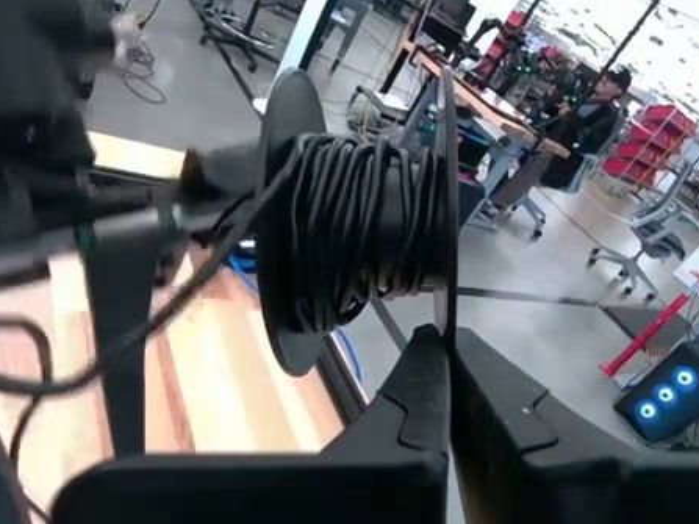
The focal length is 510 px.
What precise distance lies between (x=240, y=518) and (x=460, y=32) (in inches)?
152.88

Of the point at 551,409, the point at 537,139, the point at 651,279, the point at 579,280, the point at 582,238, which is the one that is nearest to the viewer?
the point at 551,409

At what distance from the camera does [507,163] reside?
3.218m

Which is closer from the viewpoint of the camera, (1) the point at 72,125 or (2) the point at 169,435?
(1) the point at 72,125

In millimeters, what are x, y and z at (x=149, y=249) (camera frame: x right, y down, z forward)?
(-59, -4, 156)

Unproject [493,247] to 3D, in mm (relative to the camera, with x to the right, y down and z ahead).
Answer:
(981, -96, 3350)

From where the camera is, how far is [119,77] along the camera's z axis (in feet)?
8.855

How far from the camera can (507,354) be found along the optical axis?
7.733 feet

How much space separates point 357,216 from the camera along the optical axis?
11.3 cm

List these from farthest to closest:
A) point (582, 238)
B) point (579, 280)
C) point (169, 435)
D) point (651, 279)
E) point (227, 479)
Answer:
point (582, 238) > point (651, 279) > point (579, 280) > point (169, 435) > point (227, 479)

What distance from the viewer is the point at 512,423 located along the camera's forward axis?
0.062 metres

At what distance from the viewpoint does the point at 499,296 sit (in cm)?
281.8

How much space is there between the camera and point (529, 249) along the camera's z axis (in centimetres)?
364.4

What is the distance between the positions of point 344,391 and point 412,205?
405 millimetres

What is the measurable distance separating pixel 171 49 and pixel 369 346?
2.498m

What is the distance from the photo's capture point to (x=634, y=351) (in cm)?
266.7

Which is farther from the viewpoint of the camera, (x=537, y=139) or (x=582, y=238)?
(x=582, y=238)

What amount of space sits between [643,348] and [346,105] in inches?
110.52

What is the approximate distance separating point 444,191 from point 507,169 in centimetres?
335.6

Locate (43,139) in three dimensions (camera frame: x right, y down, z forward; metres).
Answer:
(-0.085, -0.034, 0.148)

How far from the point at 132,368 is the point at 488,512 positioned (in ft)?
0.399

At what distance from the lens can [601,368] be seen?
8.858 ft

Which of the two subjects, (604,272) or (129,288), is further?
(604,272)
